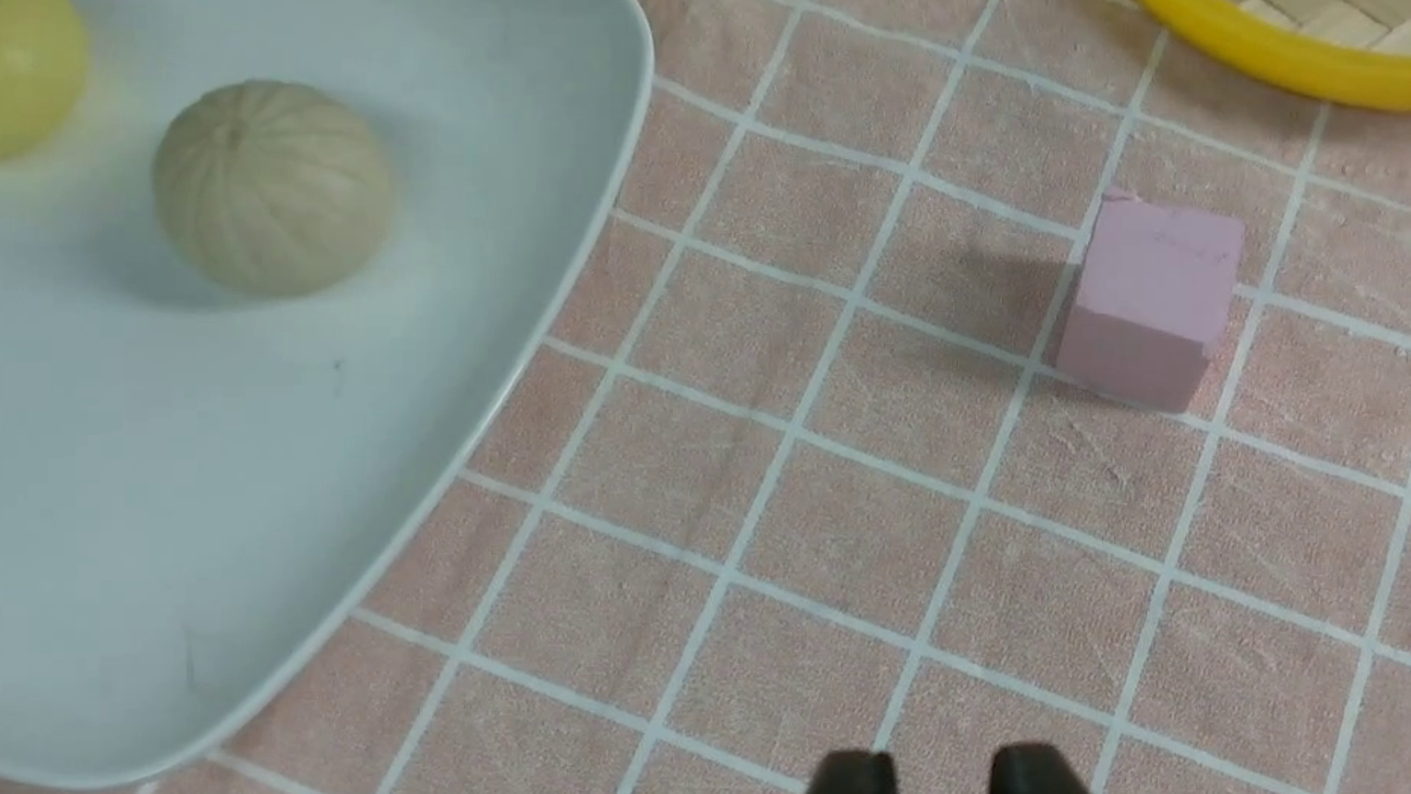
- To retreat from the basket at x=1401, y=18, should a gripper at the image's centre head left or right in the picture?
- left
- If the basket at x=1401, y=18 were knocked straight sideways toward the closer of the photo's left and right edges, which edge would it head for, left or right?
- right
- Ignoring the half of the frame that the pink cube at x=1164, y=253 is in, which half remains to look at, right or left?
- left
